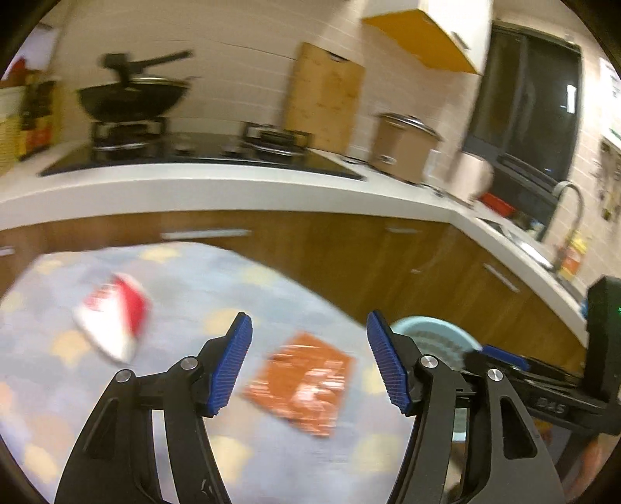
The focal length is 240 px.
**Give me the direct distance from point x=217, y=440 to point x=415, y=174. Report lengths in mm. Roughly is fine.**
roughly 909 mm

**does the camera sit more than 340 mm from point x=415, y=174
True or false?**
true

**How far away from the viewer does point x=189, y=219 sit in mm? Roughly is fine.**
roughly 335 mm

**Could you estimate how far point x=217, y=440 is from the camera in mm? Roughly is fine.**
roughly 142 mm

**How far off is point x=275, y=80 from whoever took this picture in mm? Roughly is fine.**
roughly 717 mm

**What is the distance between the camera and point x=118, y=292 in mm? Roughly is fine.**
roughly 175 mm

